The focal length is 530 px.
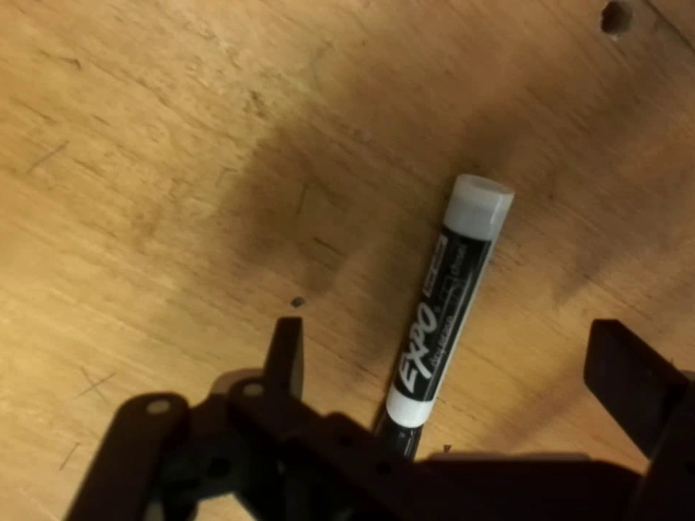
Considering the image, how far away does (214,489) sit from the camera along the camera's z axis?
0.114 meters

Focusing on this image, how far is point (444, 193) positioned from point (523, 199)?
0.086 ft

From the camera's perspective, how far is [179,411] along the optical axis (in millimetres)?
106

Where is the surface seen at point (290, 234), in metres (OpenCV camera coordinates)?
(-0.019, -0.009, 0.176)

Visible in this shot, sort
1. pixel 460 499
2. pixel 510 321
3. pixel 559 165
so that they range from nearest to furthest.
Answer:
pixel 460 499
pixel 559 165
pixel 510 321

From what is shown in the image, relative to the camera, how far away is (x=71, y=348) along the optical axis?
0.626 ft

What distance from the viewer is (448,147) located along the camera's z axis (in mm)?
166

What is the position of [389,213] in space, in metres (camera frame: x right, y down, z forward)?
(0.014, -0.016, 0.174)

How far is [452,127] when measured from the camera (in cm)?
16.3

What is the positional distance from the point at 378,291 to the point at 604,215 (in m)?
0.080

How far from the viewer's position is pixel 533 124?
16.4 cm

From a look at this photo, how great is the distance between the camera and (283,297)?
18.5 centimetres

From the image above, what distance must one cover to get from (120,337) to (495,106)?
0.489 ft

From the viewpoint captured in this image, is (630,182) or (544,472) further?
(630,182)

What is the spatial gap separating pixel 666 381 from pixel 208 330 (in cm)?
14.1

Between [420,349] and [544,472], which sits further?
[420,349]

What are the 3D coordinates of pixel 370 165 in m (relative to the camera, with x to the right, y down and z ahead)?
(0.007, -0.030, 0.167)

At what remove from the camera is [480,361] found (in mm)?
200

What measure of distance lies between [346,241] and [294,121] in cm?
4.3

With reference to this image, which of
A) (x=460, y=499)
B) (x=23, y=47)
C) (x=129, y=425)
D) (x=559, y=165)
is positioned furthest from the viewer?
(x=559, y=165)

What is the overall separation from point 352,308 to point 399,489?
0.111 m

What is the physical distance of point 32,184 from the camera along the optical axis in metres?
0.165
